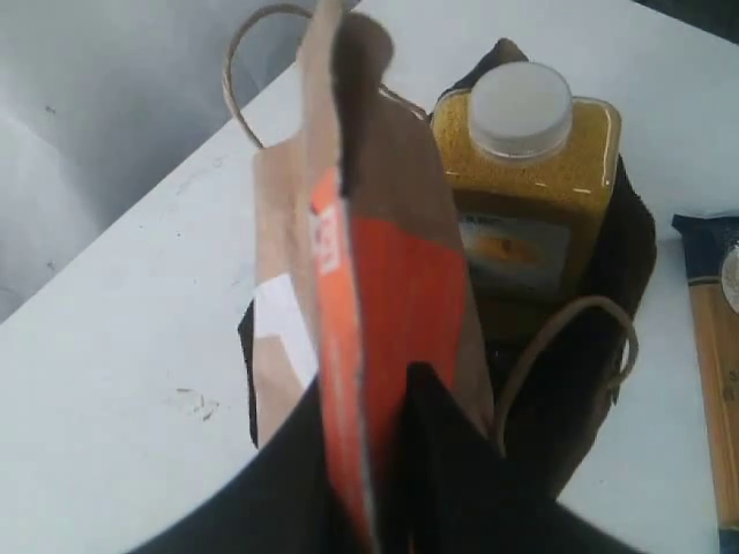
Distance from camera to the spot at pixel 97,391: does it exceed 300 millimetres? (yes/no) Yes.
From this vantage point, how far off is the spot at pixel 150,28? About 606 millimetres.
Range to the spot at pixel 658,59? About 622 millimetres.
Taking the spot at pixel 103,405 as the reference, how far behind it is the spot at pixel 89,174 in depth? About 123 millimetres.
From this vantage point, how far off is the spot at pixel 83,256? About 624 millimetres.
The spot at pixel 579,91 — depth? About 620 millimetres.
